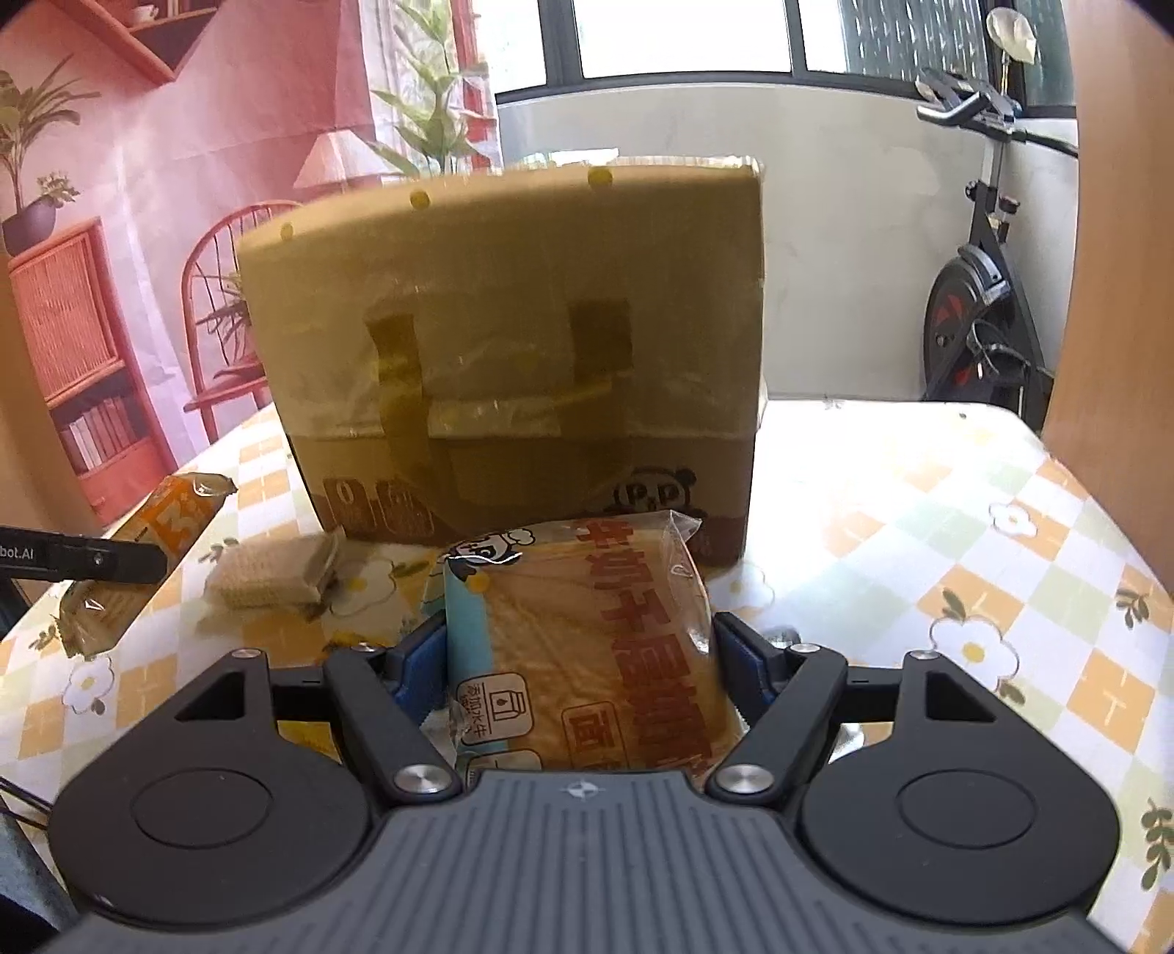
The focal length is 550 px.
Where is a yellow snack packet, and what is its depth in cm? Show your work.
Position in the image: (580, 660)
Endpoints: (448, 669), (708, 643)
Size in pixels = √((708 − 448)² + (669 − 643)²) = 261 px
Physical size ≈ 6.1 cm
Depth = focal length × physical size ÷ size in pixels = 550 × 6.1 ÷ 261 = 12.9 cm
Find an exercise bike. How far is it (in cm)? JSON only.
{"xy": [980, 346], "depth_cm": 73.2}
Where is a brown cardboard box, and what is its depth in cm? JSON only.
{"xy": [483, 352], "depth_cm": 26.1}
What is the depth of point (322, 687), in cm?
8.3
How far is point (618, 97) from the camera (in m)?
1.281
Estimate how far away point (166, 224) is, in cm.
70.8
